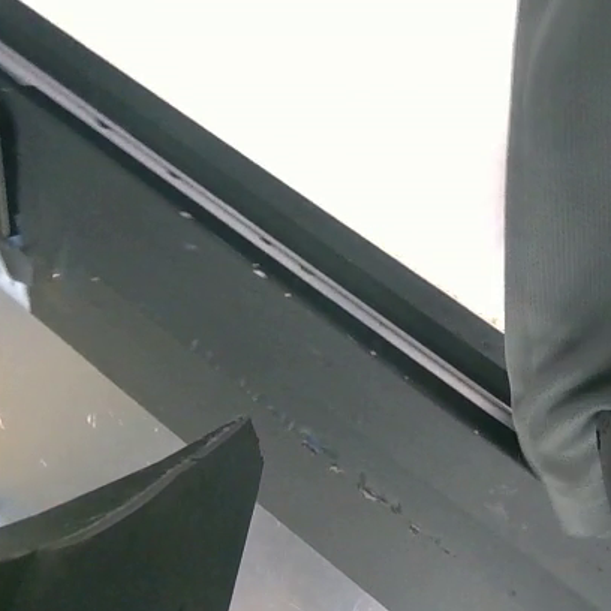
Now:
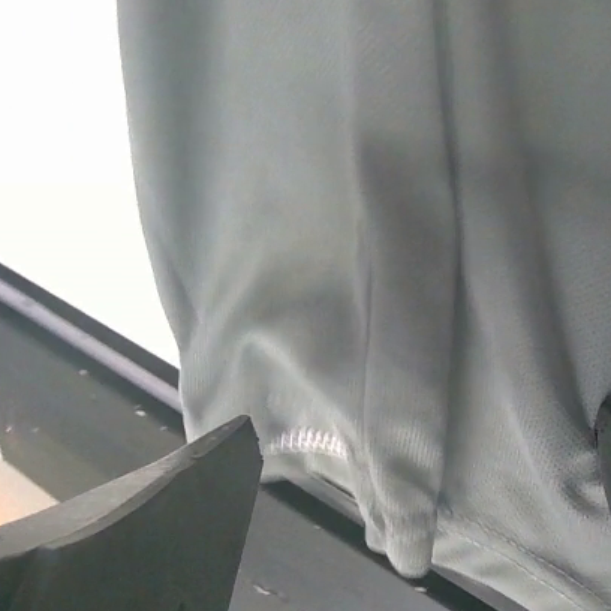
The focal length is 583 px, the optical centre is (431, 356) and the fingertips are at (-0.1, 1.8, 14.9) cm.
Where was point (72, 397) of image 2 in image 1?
[158, 245]
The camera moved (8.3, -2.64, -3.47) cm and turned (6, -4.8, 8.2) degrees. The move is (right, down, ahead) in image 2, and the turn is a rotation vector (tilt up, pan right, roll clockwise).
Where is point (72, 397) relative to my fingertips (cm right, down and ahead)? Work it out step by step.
Same point in image 1: (158, 245)
Lens distortion: small
With the camera's turn undone = (158, 245) rotated by (-6, 4.8, -8.2) degrees = (210, 344)
Shift in x = 210 - 72 = 138 px
Pixels from centre = 210 - 431 = -221 px
Depth = (focal length × move right - pixels from centre × move ahead) / shift = (583 × 8.3 - (-221) × (-3.47)) / 138 = (4838.9 - 766.87) / 138 = 4072.03 / 138 = 29.5 cm
Right of the camera = (x - centre x) × depth / focal length = (72 - 431) × 29.5 / 583 = -18.2 cm
Down from the camera = (y - centre y) × depth / focal length = (397 - 356) × 29.5 / 583 = 2.1 cm
Offset = (right, down, depth) - fingertips = (-18.2, 2.1, 29.5) - (-0.1, 1.8, 14.9) = (-18.1, 0.3, 14.6) cm
Would the fingertips close on that exact spot? no
